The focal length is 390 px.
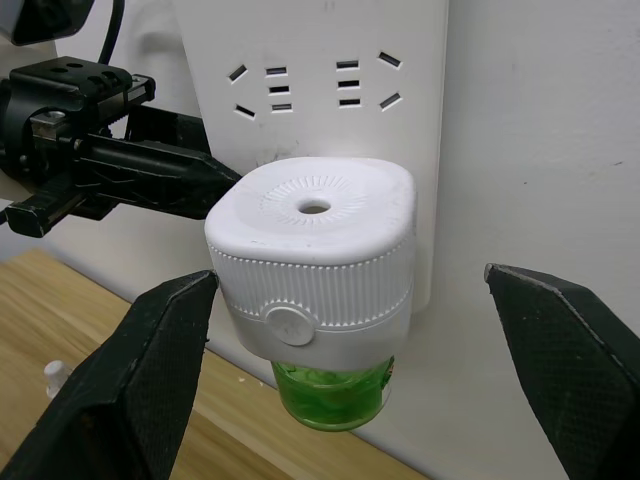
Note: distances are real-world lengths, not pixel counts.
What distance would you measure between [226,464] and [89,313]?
9.88 inches

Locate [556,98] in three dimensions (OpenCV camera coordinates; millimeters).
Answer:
(91, -55, 148)

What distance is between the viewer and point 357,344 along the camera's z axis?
100 millimetres

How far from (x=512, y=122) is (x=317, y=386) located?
12.9 cm

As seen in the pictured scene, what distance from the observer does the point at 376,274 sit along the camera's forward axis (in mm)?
92

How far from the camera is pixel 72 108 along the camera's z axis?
0.141 m

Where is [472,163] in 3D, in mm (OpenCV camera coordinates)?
(69, -35, 175)

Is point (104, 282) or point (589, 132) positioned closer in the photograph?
point (589, 132)

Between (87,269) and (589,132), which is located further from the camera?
(87,269)

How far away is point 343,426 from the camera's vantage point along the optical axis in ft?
0.443

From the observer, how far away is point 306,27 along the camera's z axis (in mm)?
121

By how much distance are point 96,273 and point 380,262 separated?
0.498 metres

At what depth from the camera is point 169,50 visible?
0.236m

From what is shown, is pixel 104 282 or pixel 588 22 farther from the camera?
pixel 104 282

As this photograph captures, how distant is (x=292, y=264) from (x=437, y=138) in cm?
7.9

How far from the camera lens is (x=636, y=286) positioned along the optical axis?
16.7 cm

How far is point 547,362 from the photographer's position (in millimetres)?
76

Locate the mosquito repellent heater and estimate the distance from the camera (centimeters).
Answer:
(312, 262), 8.8 centimeters
